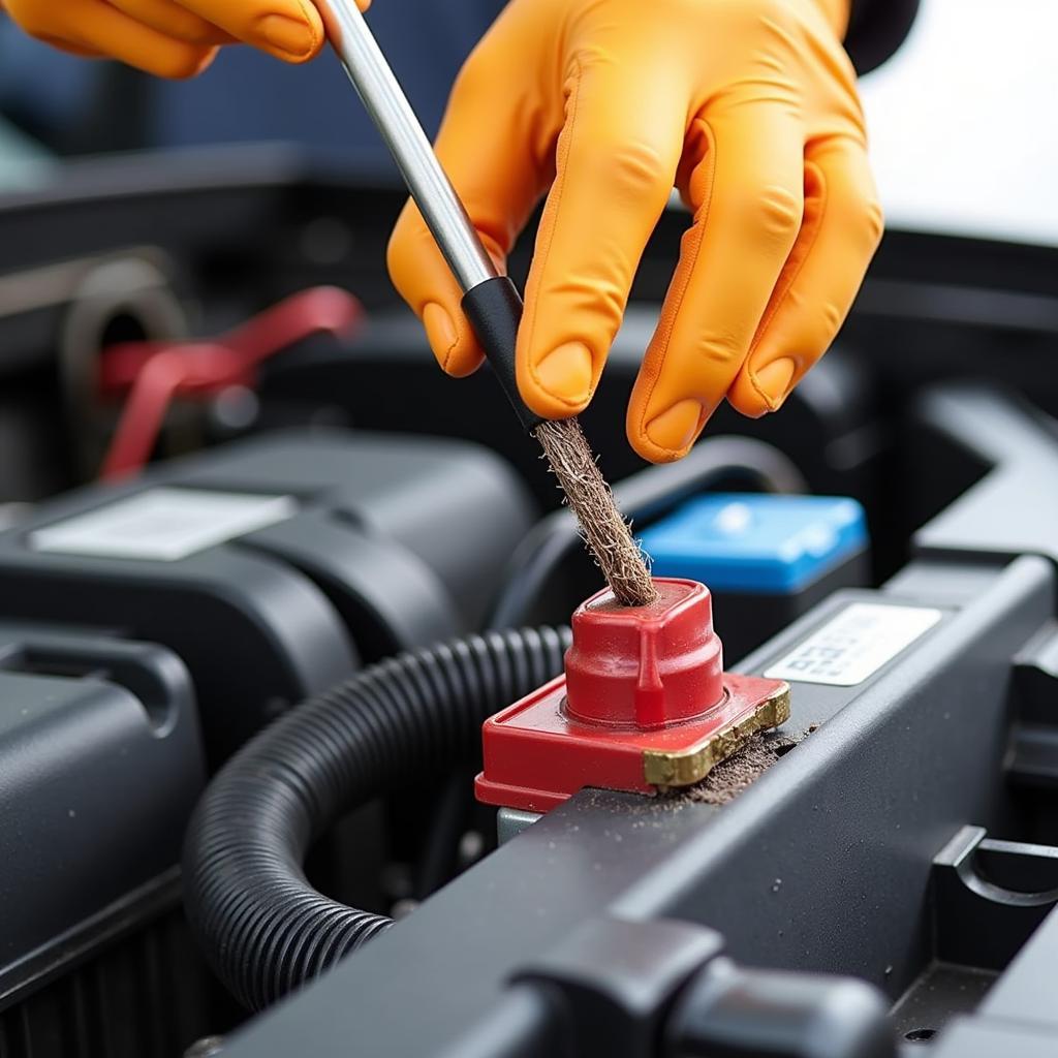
What is the Euclidean distance between the white sticker located at (163, 525) and the corrugated black hose located at (327, 786)? (in inches)
=> About 7.7in, straight-line.
How long is the white sticker located at (163, 525), measured along its longest visible side? (in inches)
=> Best guess, 3.9in.
Estimate how far from the lens the corroded brush bristles located at (597, 512) is. (in inches)
=> About 24.5in.
Along its longest axis, how long is the corroded brush bristles located at (597, 512)? (in inches)
=> Around 2.1in long.
In the real world, how wide is the corroded brush bristles located at (597, 512)? (in inches)
=> Maybe 0.4in.
Roughly how long would you say the red battery terminal cover located at (627, 707) is? (in inches)
=> close to 3.3in
